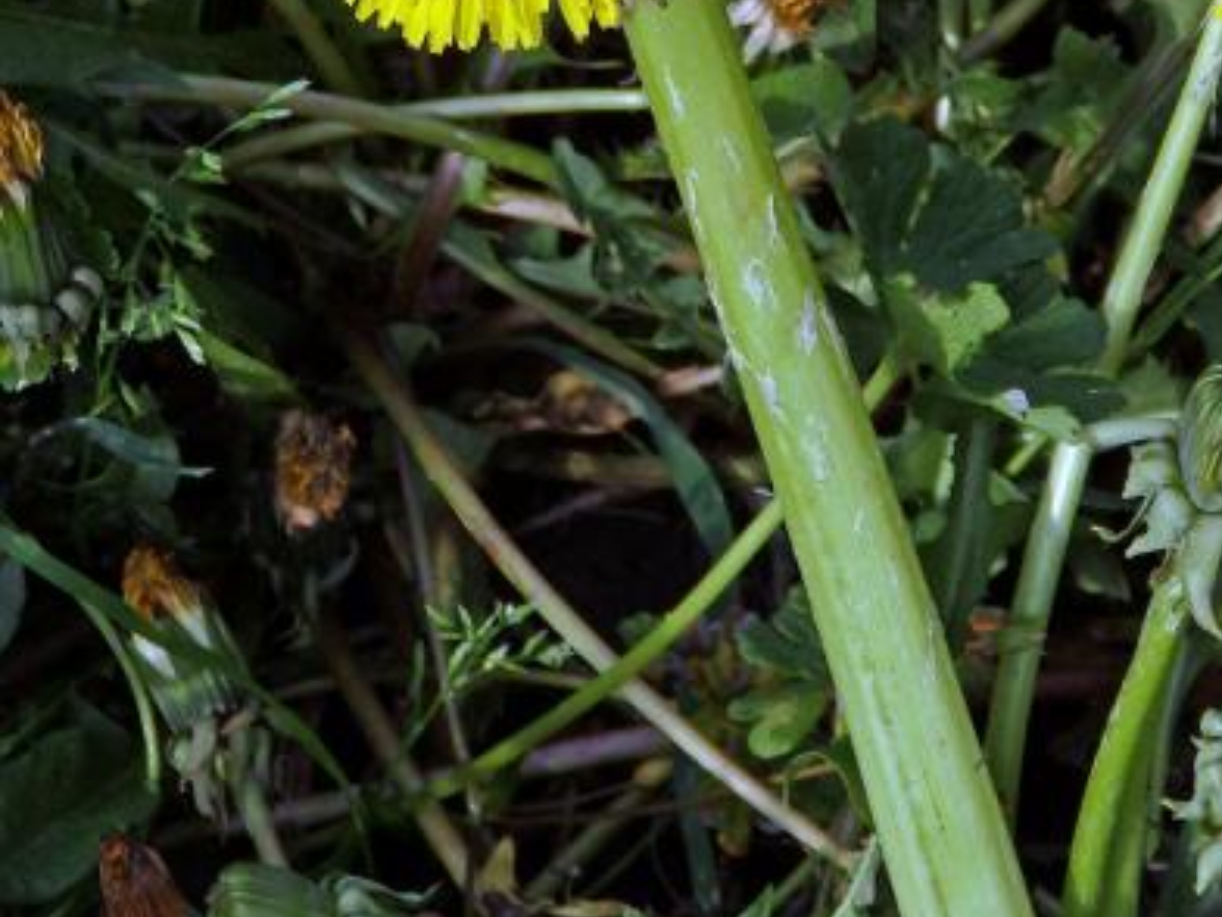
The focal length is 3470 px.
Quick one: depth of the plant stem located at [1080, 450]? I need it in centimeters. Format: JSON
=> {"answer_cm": 37.7}
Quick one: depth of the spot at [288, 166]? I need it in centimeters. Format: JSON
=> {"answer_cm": 41.3}
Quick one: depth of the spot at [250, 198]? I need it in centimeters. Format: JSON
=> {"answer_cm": 41.8}
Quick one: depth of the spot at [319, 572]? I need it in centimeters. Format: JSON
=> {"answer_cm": 40.7}
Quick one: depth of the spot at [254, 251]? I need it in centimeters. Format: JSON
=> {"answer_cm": 42.1}
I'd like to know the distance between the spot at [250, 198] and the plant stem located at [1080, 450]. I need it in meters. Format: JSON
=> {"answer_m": 0.108}
